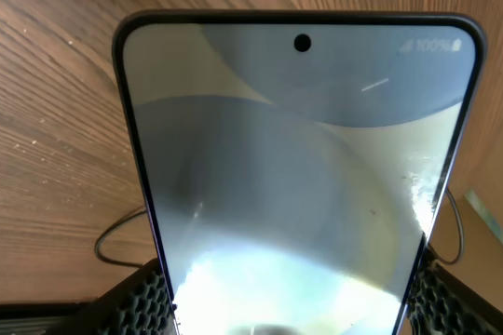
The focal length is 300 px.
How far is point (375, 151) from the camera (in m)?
0.07
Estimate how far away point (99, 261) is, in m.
0.39
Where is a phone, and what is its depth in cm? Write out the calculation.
Pixel: (296, 108)
Edges: (139, 173), (448, 173)
Size in the image = 448 - 139 = 309 px
True size ≈ 7.4 cm
Depth = focal length × true size / size in the image = 300 × 7.4 / 309 = 7.2 cm
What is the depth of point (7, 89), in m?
0.18
